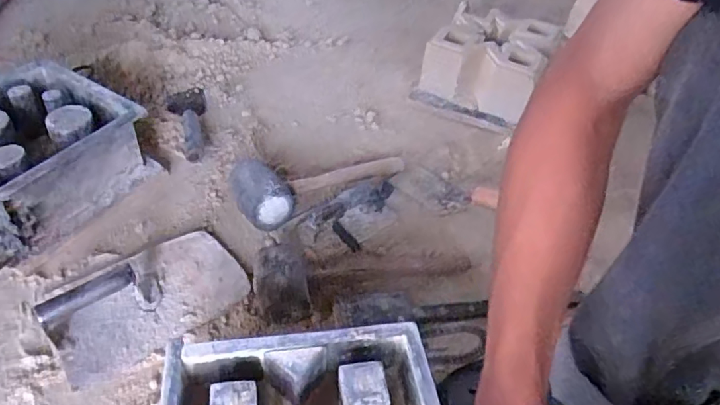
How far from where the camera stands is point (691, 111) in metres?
0.293

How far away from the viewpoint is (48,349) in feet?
1.844

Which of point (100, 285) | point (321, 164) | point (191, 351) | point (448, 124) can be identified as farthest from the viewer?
point (448, 124)

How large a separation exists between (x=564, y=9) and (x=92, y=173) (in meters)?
1.282

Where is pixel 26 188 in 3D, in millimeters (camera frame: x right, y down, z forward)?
(-392, -16, 578)

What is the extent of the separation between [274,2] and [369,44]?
0.280m

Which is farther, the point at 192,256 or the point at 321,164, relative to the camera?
the point at 321,164

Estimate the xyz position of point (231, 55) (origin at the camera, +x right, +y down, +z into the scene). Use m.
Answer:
(-0.264, -0.299, 1.032)

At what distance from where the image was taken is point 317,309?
2.089 ft

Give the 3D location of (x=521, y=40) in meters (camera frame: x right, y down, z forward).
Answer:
(0.300, -0.306, 1.003)

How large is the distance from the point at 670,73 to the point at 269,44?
2.997 ft

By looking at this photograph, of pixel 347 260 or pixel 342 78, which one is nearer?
pixel 347 260

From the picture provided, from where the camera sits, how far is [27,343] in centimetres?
57.2

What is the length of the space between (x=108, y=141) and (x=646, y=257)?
62.0cm

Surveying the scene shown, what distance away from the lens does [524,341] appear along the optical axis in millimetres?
366

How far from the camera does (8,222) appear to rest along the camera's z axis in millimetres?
577

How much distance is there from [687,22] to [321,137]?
0.679 metres

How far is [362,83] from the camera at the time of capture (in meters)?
1.048

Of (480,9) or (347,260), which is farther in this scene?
(480,9)

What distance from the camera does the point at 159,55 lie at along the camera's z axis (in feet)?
3.087

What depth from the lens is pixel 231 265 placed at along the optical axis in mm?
673

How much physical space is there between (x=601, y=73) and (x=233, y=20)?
98.0 centimetres

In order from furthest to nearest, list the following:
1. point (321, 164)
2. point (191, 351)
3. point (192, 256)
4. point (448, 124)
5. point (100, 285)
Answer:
point (448, 124) → point (321, 164) → point (192, 256) → point (100, 285) → point (191, 351)
